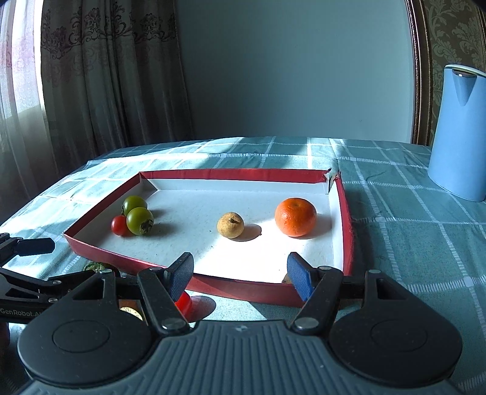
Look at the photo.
Can I get the width of the tan round fruit at (230, 224)? Roughly is fine.
roughly 1 in
what is distance between the red-rimmed white tray at (247, 268) and the tan round fruit at (230, 224)
Roughly is fine.
roughly 2 in
Estimate the camera's range to the tan round fruit at (230, 224). Roughly is fine.
roughly 9 in
depth from camera for the red-rimmed white tray
Roughly is fine.
roughly 8 in
